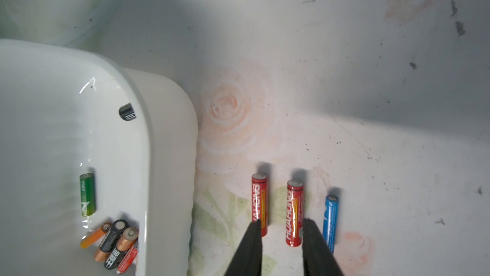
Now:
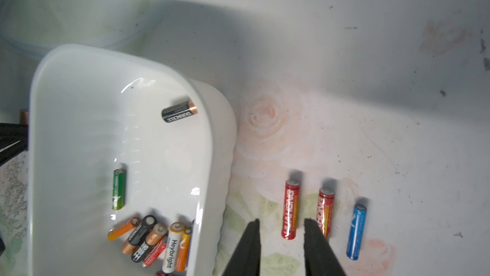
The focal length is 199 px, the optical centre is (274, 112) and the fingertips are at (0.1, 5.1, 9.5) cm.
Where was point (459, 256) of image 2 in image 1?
[442, 245]
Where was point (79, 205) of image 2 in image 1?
[45, 214]
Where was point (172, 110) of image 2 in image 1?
[128, 107]
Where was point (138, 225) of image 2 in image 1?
[108, 230]
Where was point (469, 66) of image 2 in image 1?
[439, 32]
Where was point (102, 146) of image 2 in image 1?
[65, 151]
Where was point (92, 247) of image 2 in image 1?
[64, 256]
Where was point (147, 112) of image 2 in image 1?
[106, 112]
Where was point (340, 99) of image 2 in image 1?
[304, 81]
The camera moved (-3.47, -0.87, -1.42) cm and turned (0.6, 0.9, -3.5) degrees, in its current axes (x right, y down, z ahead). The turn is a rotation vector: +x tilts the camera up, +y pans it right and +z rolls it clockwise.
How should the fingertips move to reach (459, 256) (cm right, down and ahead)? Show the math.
Match in image 1: (442, 245)
Lens distortion: small
Corrected for the turn = (442, 245) rotated by (-0.6, -0.9, 3.5) degrees = (430, 256)
Shift in x = 430 - 459 = -29 px
Pixels from centre = 430 - 274 = 156 px
Depth = (focal length × move right - pixels from centre × move ahead) / shift = (199 × (-3.47) - 156 × (-1.42)) / (-29) = (-690.53 - (-221.52)) / (-29) = -469.01 / (-29) = 16.2 cm
Right of the camera ≈ 15.2 cm
Down from the camera ≈ 10.9 cm
From the fingertips = (right, down, depth) - fingertips = (15.2, 10.9, 16.2) - (0.1, 5.1, 9.5) = (15.1, 5.8, 6.7) cm
Between the fingers? no
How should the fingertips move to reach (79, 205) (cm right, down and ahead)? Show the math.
Match in image 1: (45, 214)
Lens distortion: small
Corrected for the turn = (45, 214) rotated by (-0.6, -0.9, 3.5) degrees = (30, 204)
Shift in x = 30 - 79 = -49 px
Pixels from centre = 30 - 274 = -244 px
Depth = (focal length × move right - pixels from centre × move ahead) / shift = (199 × (-3.47) - (-244) × (-1.42)) / (-49) = (-690.53 - 346.48) / (-49) = -1037.01 / (-49) = 21.2 cm
Right of the camera ≈ -21.0 cm
Down from the camera ≈ 9.2 cm
From the fingertips = (right, down, depth) - fingertips = (-21.0, 9.2, 21.2) - (0.1, 5.1, 9.5) = (-21.1, 4.1, 11.7) cm
Between the fingers? no
